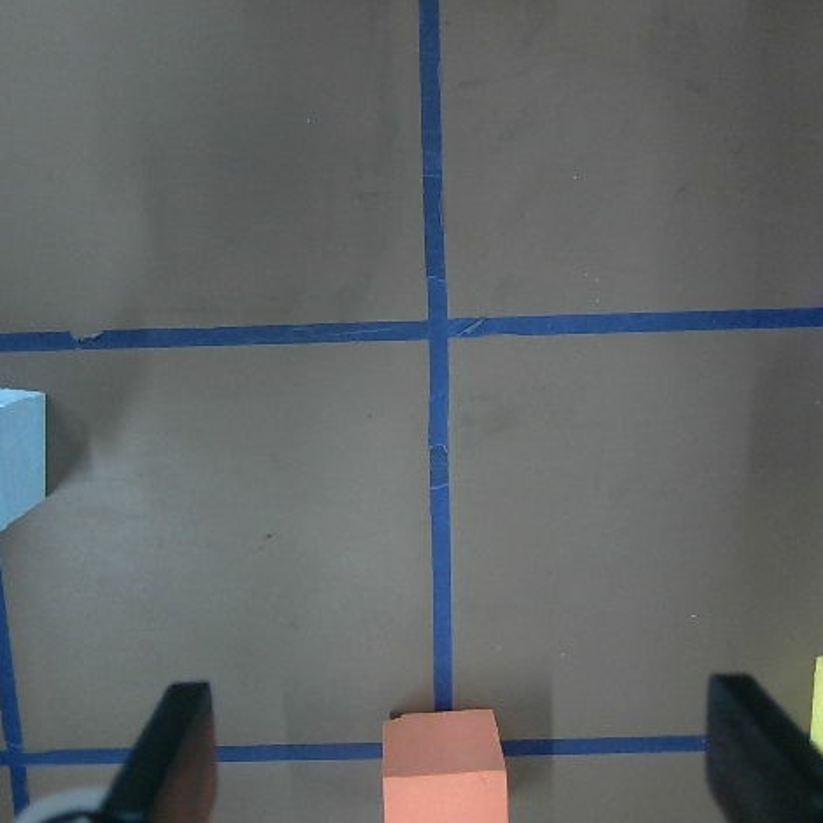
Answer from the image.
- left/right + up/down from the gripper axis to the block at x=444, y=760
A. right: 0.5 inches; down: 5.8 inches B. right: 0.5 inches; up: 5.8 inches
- A.
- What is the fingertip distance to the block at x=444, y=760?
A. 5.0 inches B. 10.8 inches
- B.
